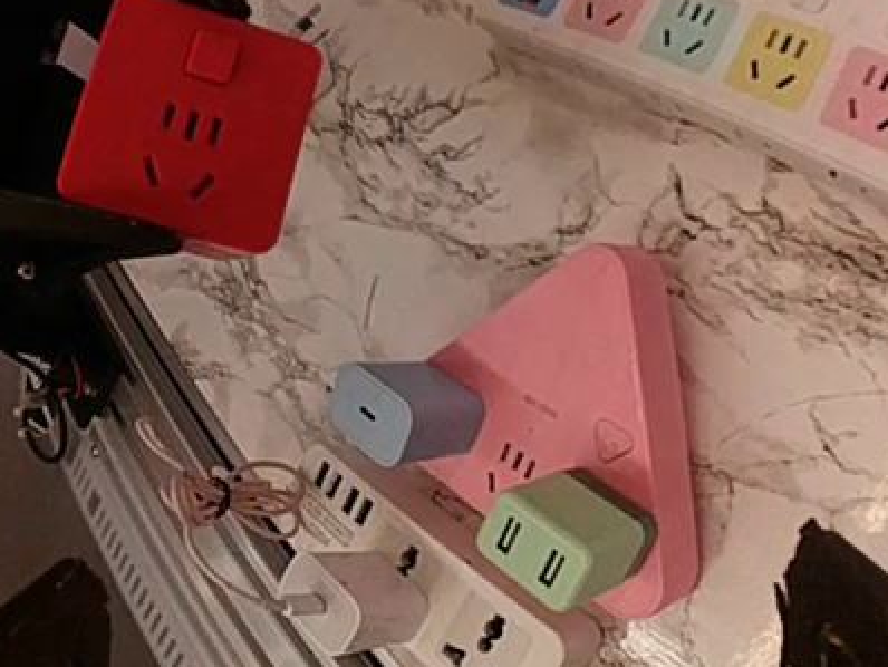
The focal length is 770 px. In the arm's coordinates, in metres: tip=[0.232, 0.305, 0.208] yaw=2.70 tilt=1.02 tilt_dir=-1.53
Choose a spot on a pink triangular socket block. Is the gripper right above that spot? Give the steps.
Pink triangular socket block: at (572, 369)
Going straight down, the gripper lands at: (772, 536)
Gap right in the picture ≈ -0.057 m
Gap up in the picture ≈ 0.066 m
Picture right, in the arm's axes = (cos(yaw), sin(yaw)) = (cos(2.70), sin(2.70)) = (-0.904, 0.427)
Picture up, in the arm's axes = (-sin(yaw), cos(yaw)) = (-0.427, -0.904)
Move = gap right × picture right + gap up × picture up = -0.057 × (-0.904, 0.427) + 0.066 × (-0.427, -0.904) = (0.023, -0.084) m
New position = tip + move = (0.232, 0.305) + (0.023, -0.084) = (0.255, 0.221) m
Distance to move = √(0.023² + (-0.084)²) = 0.087 m
Lined up (within 0.02 m)? 0.087 ≥ 0.02, so no
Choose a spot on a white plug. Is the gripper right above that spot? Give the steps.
White plug: at (369, 605)
Going straight down, the gripper lands at: (772, 536)
Gap right in the picture ≈ -0.133 m
Gap up in the picture ≈ -0.019 m
Picture right, in the arm's axes = (cos(yaw), sin(yaw)) = (cos(2.70), sin(2.70)) = (-0.904, 0.427)
Picture up, in the arm's axes = (-sin(yaw), cos(yaw)) = (-0.427, -0.904)
Move = gap right × picture right + gap up × picture up = -0.133 × (-0.904, 0.427) + (-0.019) × (-0.427, -0.904) = (0.128, -0.040) m
New position = tip + move = (0.232, 0.305) + (0.128, -0.040) = (0.360, 0.265) m
Distance to move = √(0.128² + (-0.040)²) = 0.134 m
Lined up (within 0.02 m)? 0.134 ≥ 0.02, so no
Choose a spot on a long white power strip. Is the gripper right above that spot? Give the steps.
Long white power strip: at (503, 650)
Going straight down, the gripper lands at: (772, 536)
Gap right in the picture ≈ -0.097 m
Gap up in the picture ≈ -0.038 m
Picture right, in the arm's axes = (cos(yaw), sin(yaw)) = (cos(2.70), sin(2.70)) = (-0.904, 0.427)
Picture up, in the arm's axes = (-sin(yaw), cos(yaw)) = (-0.427, -0.904)
Move = gap right × picture right + gap up × picture up = -0.097 × (-0.904, 0.427) + (-0.038) × (-0.427, -0.904) = (0.104, -0.007) m
New position = tip + move = (0.232, 0.305) + (0.104, -0.007) = (0.336, 0.298) m
Distance to move = √(0.104² + (-0.007)²) = 0.104 m
Lined up (within 0.02 m)? 0.104 ≥ 0.02, so no
